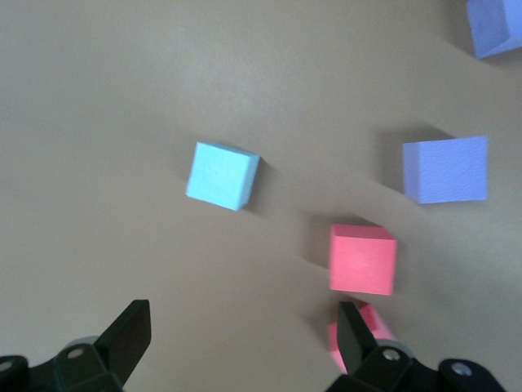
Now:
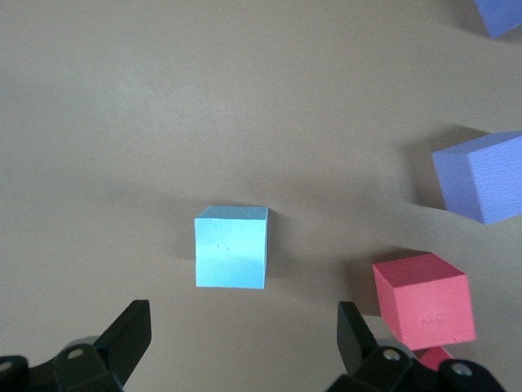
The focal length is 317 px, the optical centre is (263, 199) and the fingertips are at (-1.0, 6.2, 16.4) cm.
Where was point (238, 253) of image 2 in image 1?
[223, 177]
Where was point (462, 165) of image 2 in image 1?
[415, 152]
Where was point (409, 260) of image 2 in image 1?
[361, 226]
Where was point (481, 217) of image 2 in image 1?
[418, 197]
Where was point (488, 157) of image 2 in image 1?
[436, 148]
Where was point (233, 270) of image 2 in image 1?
[216, 190]
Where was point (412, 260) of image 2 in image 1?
[363, 227]
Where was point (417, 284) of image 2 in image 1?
[354, 238]
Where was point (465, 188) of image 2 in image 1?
[414, 172]
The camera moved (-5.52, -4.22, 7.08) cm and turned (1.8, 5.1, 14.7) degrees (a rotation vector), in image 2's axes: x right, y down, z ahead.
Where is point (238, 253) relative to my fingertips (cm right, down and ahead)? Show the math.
Match in image 1: (223, 177)
Lens distortion: small
Without the rotation = (223, 177) rotated by (-1.8, -5.1, -14.7) degrees = (191, 201)
Parallax in y = 201 - 253 = -52 px
Pixels from centre = 201 - 199 = 2 px
Depth = (focal length * move down - pixels from centre * move ahead) / parallax = (317 * (-4.22) - 2 * 7.08) / (-52) = (-1337.74 - 14.16) / (-52) = -1351.9 / (-52) = 26.0 cm
Right of the camera = (x - centre x) * depth / focal length = (238 - 263) * 26.0 / 317 = -2.1 cm
Down from the camera = (y - centre y) * depth / focal length = (253 - 199) * 26.0 / 317 = 4.4 cm
Offset = (right, down, depth) - fingertips = (-2.1, 4.4, 26.0) - (-1.0, 6.2, 16.4) = (-1.1, -1.8, 9.6) cm
Between the fingers? no
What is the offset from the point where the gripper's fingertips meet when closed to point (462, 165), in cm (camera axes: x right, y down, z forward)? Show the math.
Match in image 1: (415, 152)
Lens distortion: small
Without the rotation = (415, 152) rotated by (-1.8, -5.1, -14.7) degrees = (366, 132)
Parallax in x = 366 - 462 = -96 px
Pixels from centre = 366 - 263 = 103 px
Depth = (focal length * move right - pixels from centre * move ahead) / parallax = (317 * (-5.52) - 103 * 7.08) / (-96) = (-1749.84 - 729.24) / (-96) = -2479.08 / (-96) = 25.8 cm
Right of the camera = (x - centre x) * depth / focal length = (462 - 263) * 25.8 / 317 = 16.2 cm
Down from the camera = (y - centre y) * depth / focal length = (165 - 199) * 25.8 / 317 = -2.8 cm
Offset = (right, down, depth) - fingertips = (16.2, -2.8, 25.8) - (-1.0, 6.2, 16.4) = (17.2, -9.0, 9.4) cm
Between the fingers? no
